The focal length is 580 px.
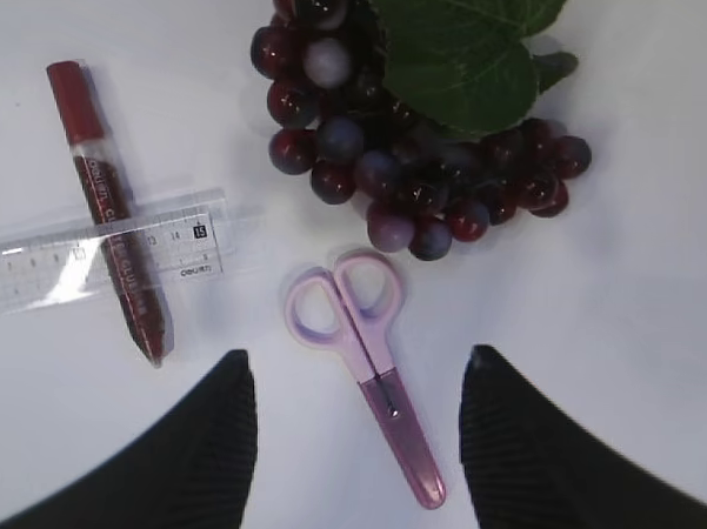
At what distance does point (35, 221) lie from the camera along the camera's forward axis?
0.246 m

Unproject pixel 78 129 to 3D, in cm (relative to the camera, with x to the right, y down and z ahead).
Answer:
(-11.0, -5.4, 23.2)

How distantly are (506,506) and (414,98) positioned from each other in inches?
5.24

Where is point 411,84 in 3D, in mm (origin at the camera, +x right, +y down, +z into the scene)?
(19, -59, 187)

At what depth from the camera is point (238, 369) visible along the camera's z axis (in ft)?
0.347

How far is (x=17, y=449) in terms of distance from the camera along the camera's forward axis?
25.7 cm

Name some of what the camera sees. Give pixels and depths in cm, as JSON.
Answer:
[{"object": "pink scissors", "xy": [365, 354], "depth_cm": 25.9}, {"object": "ruler", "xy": [101, 260], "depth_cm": 24.0}, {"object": "red glue pen", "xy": [109, 208], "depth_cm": 23.7}]

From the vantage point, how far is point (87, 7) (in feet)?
0.778

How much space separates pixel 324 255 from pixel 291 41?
3.65 inches

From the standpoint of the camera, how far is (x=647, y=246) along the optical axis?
0.864 ft

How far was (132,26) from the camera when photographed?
0.784ft

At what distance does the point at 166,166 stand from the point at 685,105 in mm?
230

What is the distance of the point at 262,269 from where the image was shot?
10.00 inches

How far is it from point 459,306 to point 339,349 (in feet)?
0.189

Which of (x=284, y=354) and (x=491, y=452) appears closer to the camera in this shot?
(x=491, y=452)

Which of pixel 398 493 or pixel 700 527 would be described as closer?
pixel 700 527

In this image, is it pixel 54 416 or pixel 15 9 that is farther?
pixel 54 416

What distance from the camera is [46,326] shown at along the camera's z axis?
9.88 inches
